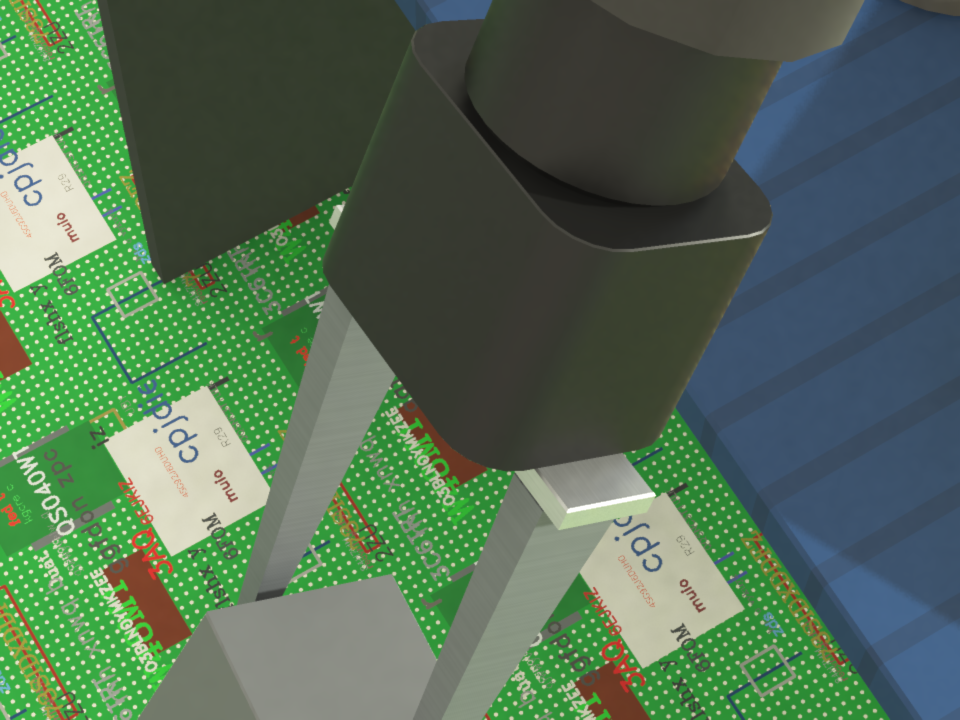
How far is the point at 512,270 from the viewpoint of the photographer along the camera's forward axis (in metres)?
0.54

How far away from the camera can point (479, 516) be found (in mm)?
2066

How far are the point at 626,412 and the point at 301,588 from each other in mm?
1485

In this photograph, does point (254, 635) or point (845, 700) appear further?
point (845, 700)

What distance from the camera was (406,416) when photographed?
2.10 metres

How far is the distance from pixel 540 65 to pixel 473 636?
0.446 ft

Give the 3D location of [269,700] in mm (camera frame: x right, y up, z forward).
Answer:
(-49, -79, 644)

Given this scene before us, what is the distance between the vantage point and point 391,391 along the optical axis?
2107 millimetres

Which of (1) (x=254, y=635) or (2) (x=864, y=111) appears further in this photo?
(2) (x=864, y=111)

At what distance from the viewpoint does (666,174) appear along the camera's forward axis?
21.13 inches

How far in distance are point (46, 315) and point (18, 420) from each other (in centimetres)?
8.9

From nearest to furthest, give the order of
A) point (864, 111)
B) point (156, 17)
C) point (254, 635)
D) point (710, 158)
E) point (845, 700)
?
1. point (710, 158)
2. point (254, 635)
3. point (864, 111)
4. point (156, 17)
5. point (845, 700)

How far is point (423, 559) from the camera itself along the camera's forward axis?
2.05 metres

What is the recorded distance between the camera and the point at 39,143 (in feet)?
7.18

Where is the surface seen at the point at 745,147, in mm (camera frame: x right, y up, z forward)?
(109, 87, 1147)

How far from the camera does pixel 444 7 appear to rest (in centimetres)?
117.2

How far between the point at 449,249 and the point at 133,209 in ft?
5.36

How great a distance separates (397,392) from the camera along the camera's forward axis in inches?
82.93

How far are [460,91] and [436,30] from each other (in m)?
0.02

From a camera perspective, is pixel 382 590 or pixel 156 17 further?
pixel 156 17

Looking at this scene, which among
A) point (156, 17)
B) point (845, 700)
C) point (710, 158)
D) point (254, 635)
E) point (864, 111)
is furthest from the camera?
point (845, 700)

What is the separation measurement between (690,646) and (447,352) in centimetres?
148.9

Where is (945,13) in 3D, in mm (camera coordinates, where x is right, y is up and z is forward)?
(195, 145, 1169)
